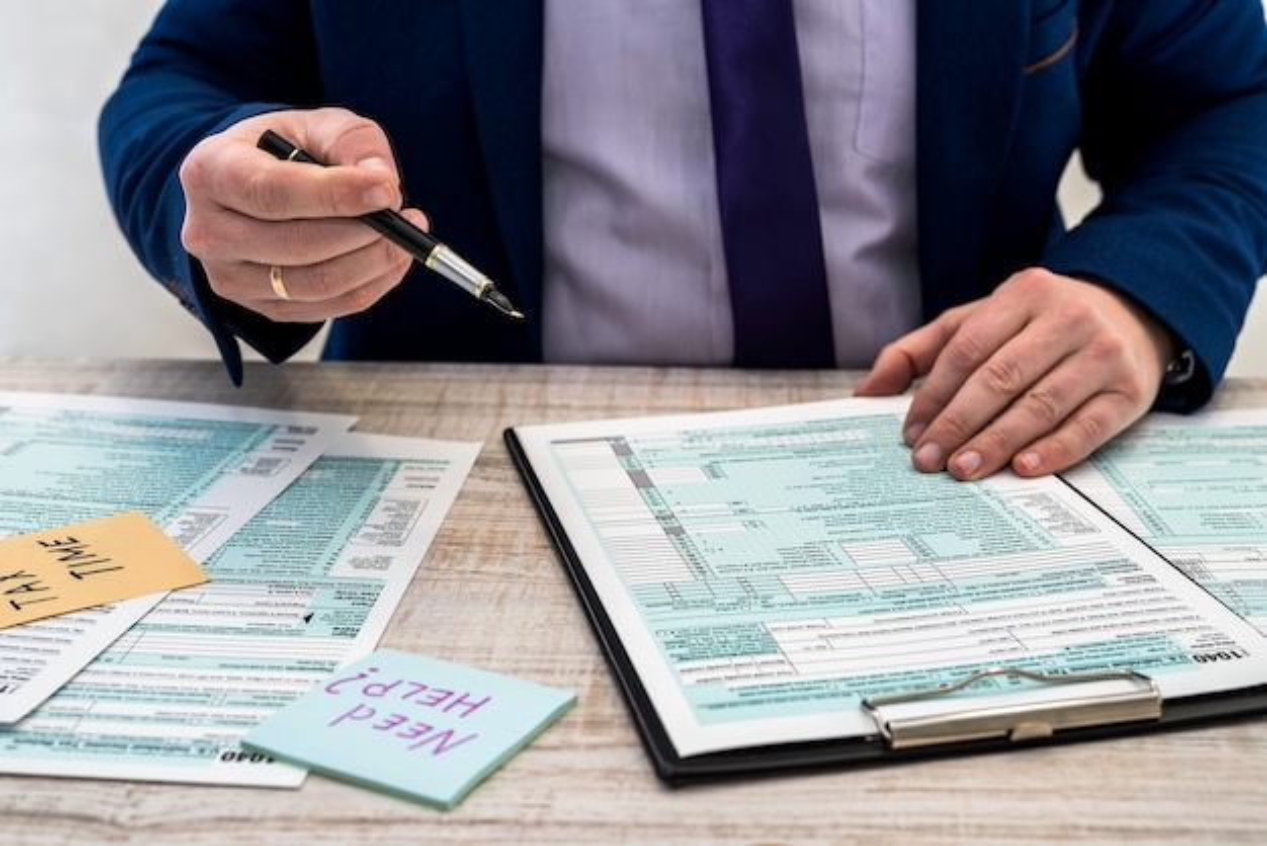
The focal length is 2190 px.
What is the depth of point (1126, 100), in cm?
111.8
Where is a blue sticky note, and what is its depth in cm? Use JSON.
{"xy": [409, 723], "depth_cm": 69.5}
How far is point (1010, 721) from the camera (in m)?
0.69
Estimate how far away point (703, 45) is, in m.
1.03
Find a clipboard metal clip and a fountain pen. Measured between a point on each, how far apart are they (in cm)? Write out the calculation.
Clipboard metal clip: pixel (1021, 713), depth ~ 68.8 cm
Fountain pen: pixel (409, 237), depth ~ 83.4 cm
Gap across the image ~ 26.3 cm
Depth gap = 83.4 - 68.8 = 14.6 cm
Distance = sqrt(gap across the image**2 + depth gap**2) = sqrt(26.3**2 + 14.6**2) = 30.1 cm
